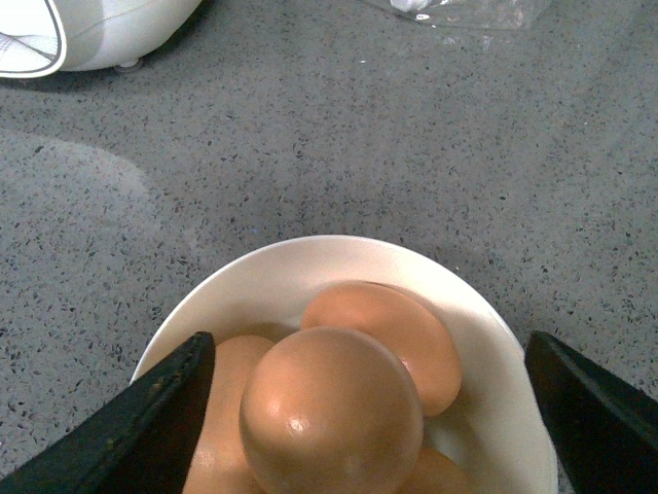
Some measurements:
Q1. Is the gap between the camera and pixel (619,22) smaller than 70 cm? True or false?
A1. true

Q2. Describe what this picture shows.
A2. A pale bowl holding several brown eggs sits on a speckled grey surface, with black gripper fingers on either side and parts of a white object and some clear plastic at the top.

Q3. At what distance from the camera does pixel (511,109) appear?
A3. 24.2 cm

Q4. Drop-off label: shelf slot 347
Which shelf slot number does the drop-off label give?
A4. The label gives shelf slot 347.

Q5. From the camera, how far is the white bowl @ (483,340)?
A5. 12.5 cm

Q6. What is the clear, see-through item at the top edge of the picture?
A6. A piece of clear plastic

Q7. In this picture, how far from the camera is the topmost egg @ (332,412)?
A7. 8.0 cm

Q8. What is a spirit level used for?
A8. It is used to check whether a surface is perfectly horizontal or vertical.

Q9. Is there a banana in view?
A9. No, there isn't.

